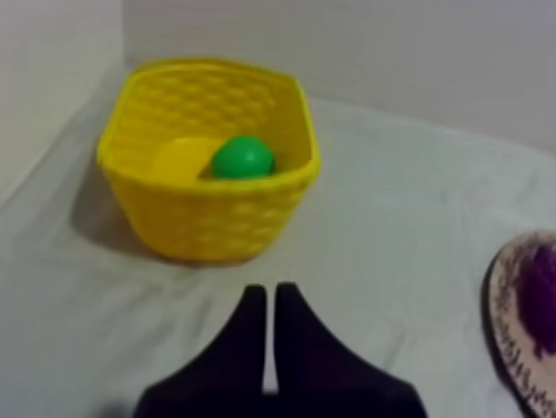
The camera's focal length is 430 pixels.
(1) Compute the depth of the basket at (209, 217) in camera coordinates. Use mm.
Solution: About 339 millimeters.
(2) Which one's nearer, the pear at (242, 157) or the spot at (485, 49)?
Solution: The pear at (242, 157) is the nearer one.
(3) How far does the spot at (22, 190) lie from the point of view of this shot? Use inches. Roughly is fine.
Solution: Roughly 17 inches from the viewpoint.
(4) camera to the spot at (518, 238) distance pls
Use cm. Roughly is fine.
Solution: About 48 centimeters.
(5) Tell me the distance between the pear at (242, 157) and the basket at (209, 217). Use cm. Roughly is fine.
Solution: It's about 12 centimeters.
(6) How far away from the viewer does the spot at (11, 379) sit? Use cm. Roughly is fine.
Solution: Approximately 28 centimeters.
